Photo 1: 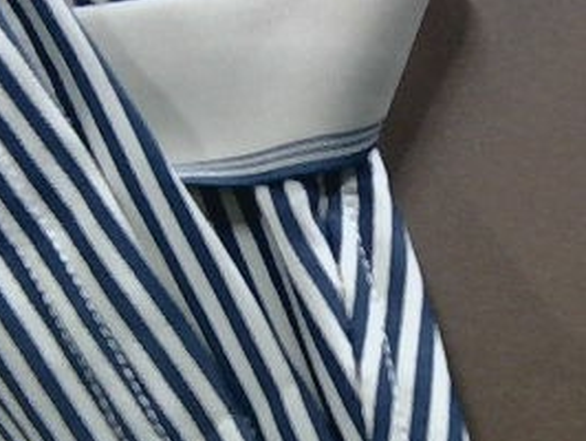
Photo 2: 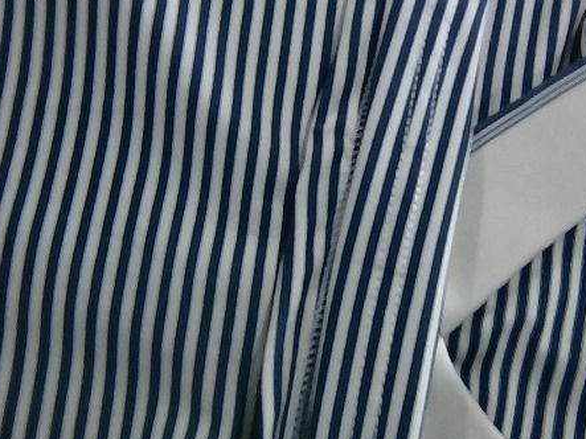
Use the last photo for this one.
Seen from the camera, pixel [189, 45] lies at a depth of 18.0 centimetres.
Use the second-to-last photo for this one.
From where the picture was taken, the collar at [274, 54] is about 18.5 centimetres away.
